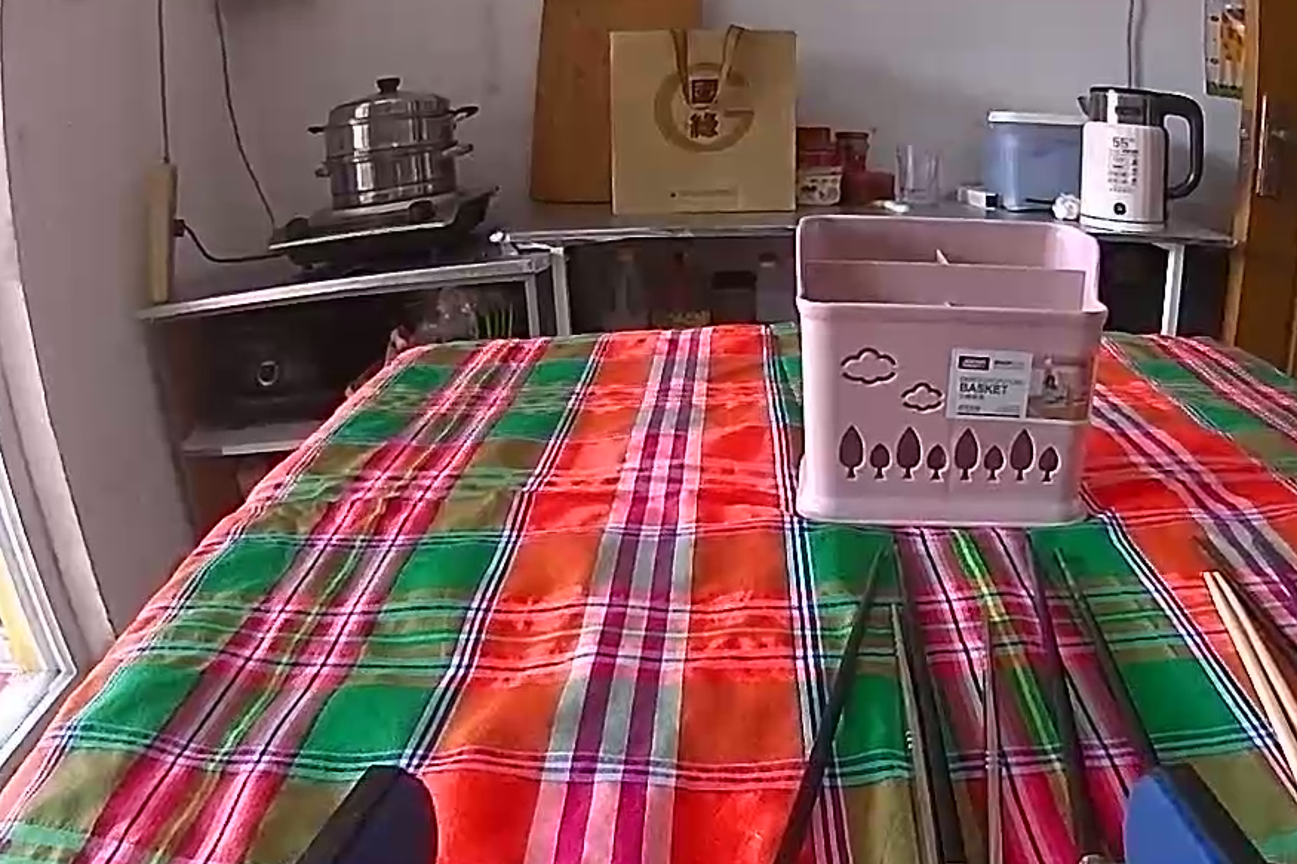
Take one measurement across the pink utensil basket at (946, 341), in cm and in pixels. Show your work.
Actual size ≈ 13.9 cm
Opposite edges: (802, 371), (1094, 371)
Size in pixels = 1094 − 802 = 292 px
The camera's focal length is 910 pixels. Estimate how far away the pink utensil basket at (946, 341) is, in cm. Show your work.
Distance = focal length × actual size / size in pixels = 910 × 13.9 / 292 = 43.3 cm
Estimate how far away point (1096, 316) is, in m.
0.401
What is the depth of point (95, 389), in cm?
112.0
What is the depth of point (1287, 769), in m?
0.273
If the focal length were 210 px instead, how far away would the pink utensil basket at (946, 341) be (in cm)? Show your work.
Distance = focal length × actual size / size in pixels = 210 × 13.9 / 292 = 10.0 cm
